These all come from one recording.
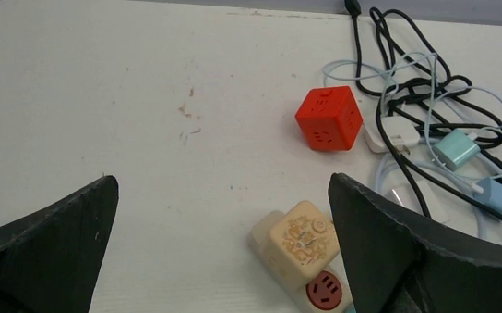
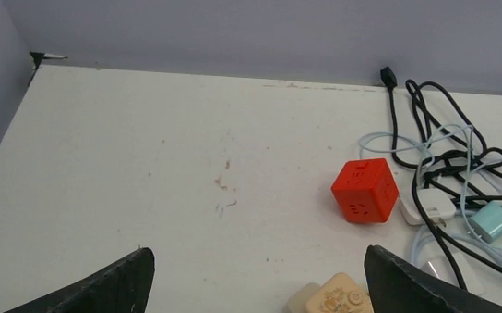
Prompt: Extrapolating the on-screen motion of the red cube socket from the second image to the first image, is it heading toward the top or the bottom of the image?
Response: the top

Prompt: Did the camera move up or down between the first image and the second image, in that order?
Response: up

